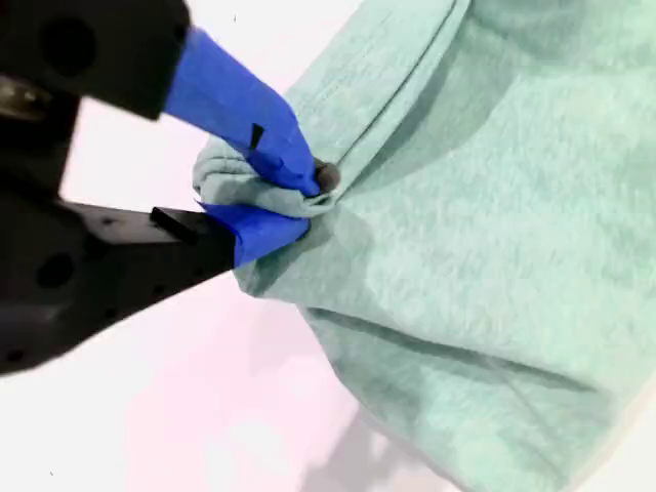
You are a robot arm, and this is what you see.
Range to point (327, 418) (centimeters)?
about 19.2 cm
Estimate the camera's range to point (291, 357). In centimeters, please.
about 21.3 cm
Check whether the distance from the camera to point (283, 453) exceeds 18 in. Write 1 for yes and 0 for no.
0
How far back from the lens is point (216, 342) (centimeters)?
about 25.2 cm
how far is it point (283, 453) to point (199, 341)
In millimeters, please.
about 93 mm
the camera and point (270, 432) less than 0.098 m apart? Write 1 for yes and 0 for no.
0
